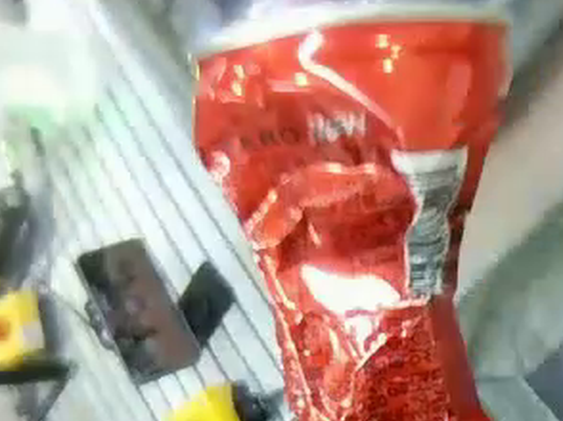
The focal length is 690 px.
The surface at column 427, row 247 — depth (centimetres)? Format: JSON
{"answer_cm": 12.1}
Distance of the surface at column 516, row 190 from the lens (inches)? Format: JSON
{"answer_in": 14.8}
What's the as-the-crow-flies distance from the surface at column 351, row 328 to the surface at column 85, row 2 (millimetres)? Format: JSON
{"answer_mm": 892}
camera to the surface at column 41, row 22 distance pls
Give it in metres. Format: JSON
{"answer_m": 0.934}
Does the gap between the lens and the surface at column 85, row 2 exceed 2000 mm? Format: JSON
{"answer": false}
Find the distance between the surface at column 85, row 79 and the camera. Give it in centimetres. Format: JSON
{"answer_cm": 86.7}
